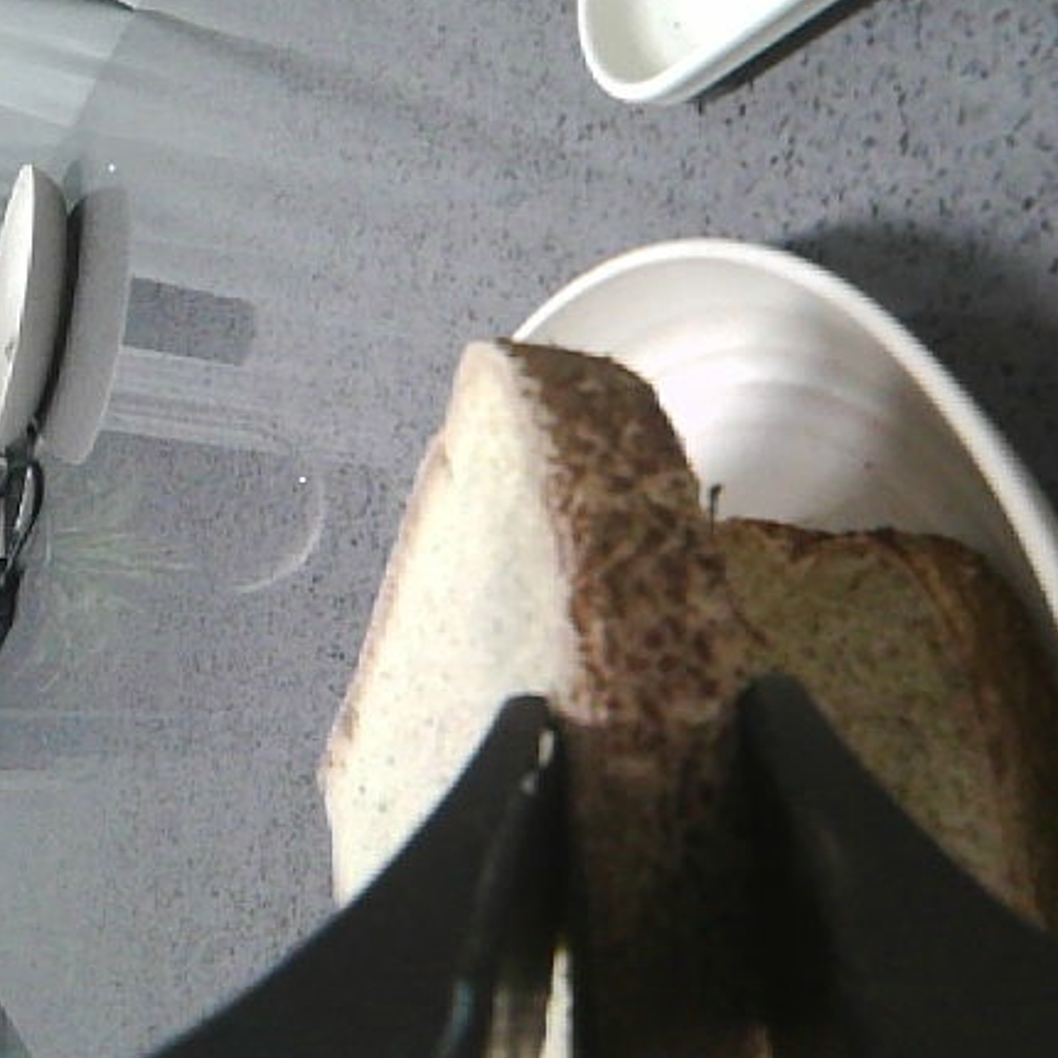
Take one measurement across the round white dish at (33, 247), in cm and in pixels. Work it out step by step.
True size ≈ 20.8 cm
Opposite edges: (0, 449), (46, 174)
Apparent size = √((46 - 0)² + (449 - 174)²) = 279 px
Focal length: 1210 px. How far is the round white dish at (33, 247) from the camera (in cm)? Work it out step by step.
Depth = focal length × true size / apparent size = 1210 × 20.8 / 279 = 90.2 cm
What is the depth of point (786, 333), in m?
0.19
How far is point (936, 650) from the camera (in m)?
0.14
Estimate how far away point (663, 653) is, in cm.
10.5
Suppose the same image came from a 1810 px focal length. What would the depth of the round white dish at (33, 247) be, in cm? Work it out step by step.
Depth = focal length × true size / apparent size = 1810 × 20.8 / 279 = 134.9 cm
